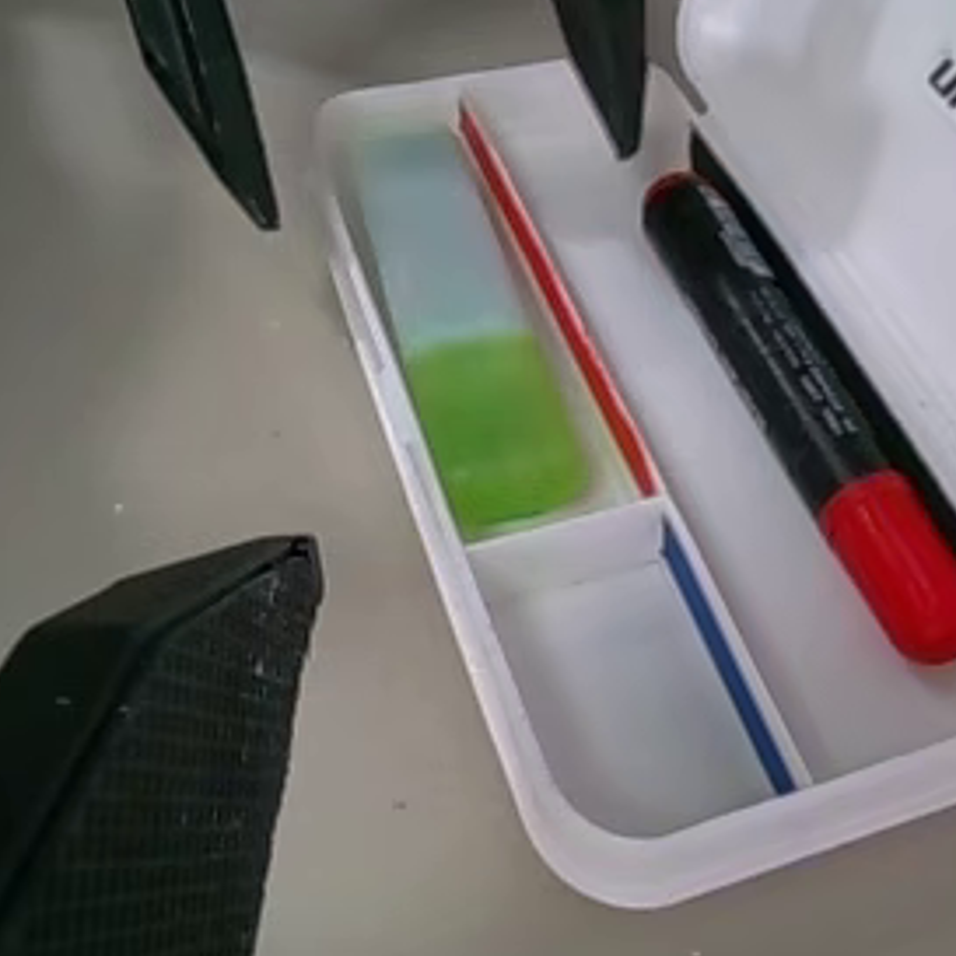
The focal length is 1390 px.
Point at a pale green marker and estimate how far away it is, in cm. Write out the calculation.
Position in the image: (478, 372)
Opposite edges: (397, 348), (519, 302)
Apparent size = sqrt((519 - 397)^2 + (348 - 302)^2) = 130 px
Actual size ≈ 2.5 cm
Depth = focal length * actual size / apparent size = 1390 * 2.5 / 130 = 26.7 cm
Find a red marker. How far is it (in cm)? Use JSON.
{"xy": [891, 548], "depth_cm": 23.2}
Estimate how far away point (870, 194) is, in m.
0.269
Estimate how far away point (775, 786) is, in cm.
21.7
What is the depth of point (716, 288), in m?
0.275
